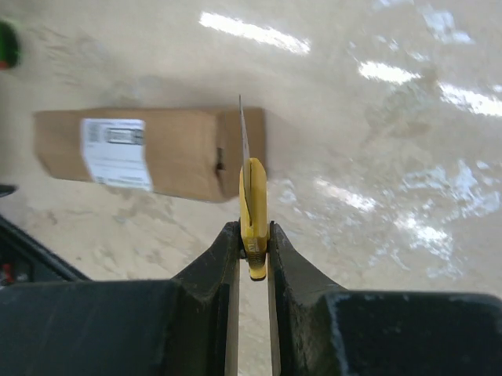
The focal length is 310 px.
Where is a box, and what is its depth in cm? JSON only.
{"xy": [189, 148], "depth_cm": 23.6}
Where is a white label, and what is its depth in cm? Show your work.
Location: (112, 146)
Opposite edges: (116, 119), (116, 186)
Size in the image = 186 - 119 = 67 px
Actual size ≈ 6.1 cm
Depth = focal length · actual size / size in the image = 310 · 6.1 / 67 = 28.2 cm
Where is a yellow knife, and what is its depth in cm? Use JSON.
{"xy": [252, 247], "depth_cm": 11.5}
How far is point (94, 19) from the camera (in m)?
0.341
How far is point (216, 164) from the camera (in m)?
0.234
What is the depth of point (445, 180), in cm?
23.5
